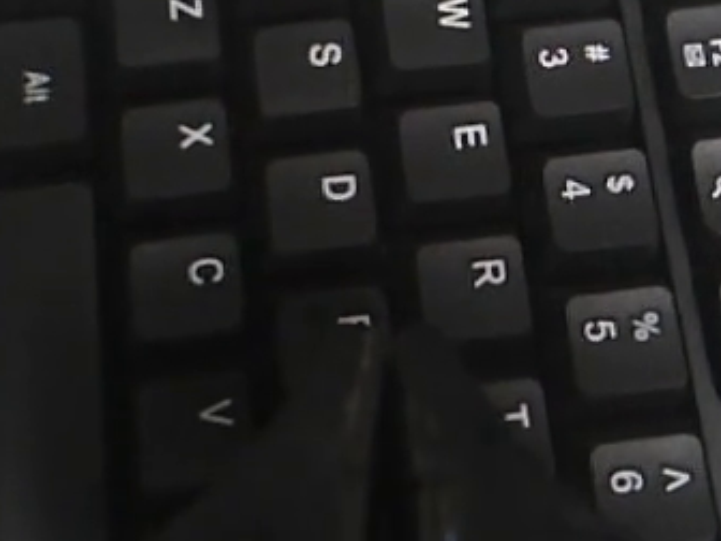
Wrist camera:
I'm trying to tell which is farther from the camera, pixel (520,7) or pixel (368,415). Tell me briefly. Pixel (520,7) is further.
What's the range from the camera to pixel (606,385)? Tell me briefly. The depth is 140 millimeters.
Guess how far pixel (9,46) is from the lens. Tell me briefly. The camera is 148 millimeters from pixel (9,46).
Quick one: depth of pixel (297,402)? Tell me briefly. Maybe 97 millimeters.
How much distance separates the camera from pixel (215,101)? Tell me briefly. Maybe 145 millimeters.
